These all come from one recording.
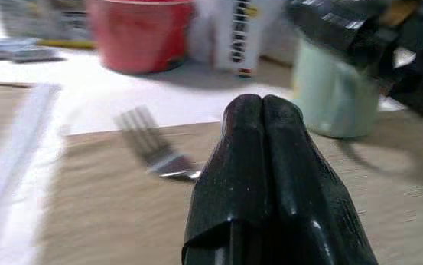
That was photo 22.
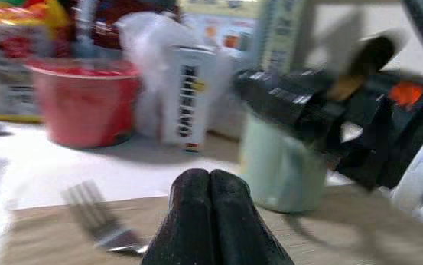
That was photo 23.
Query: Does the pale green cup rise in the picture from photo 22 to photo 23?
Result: no
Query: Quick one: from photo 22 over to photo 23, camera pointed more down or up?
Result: up
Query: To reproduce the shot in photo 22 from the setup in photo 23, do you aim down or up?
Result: down
